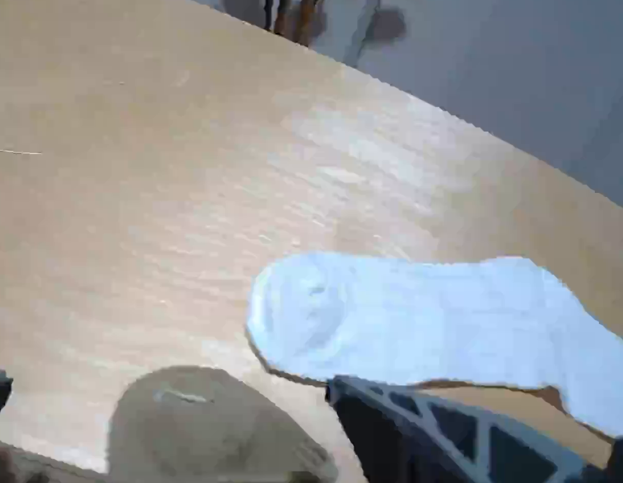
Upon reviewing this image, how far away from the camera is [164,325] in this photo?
0.671 ft

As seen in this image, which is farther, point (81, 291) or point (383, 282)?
point (383, 282)

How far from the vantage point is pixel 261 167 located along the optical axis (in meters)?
0.305

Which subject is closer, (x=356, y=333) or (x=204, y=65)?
(x=356, y=333)

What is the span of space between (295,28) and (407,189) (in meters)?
1.425

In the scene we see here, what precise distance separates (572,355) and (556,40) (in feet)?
5.215

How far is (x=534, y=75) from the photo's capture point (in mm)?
1658

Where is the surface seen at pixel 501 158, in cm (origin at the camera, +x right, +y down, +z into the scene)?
(14.5, -6.2, 40.4)

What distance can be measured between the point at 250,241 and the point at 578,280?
205mm

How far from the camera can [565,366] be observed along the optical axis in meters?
0.258

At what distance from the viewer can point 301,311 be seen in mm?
223

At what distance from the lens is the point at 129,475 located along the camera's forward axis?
158 millimetres

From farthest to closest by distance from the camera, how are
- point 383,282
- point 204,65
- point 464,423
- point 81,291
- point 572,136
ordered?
point 572,136
point 204,65
point 383,282
point 81,291
point 464,423

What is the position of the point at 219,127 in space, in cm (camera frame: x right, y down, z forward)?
(-5.6, -7.5, 32.2)

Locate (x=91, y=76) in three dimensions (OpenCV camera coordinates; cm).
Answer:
(-14.8, -11.8, 32.3)

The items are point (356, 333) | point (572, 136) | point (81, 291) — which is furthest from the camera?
point (572, 136)

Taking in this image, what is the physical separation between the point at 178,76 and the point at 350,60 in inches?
60.12

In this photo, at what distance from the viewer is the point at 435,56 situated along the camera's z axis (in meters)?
1.742

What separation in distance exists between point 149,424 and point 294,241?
12.7cm

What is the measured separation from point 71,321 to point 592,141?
180.2 centimetres

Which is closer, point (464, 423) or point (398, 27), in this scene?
point (464, 423)

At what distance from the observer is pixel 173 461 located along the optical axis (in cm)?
16.6

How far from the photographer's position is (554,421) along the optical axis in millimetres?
240
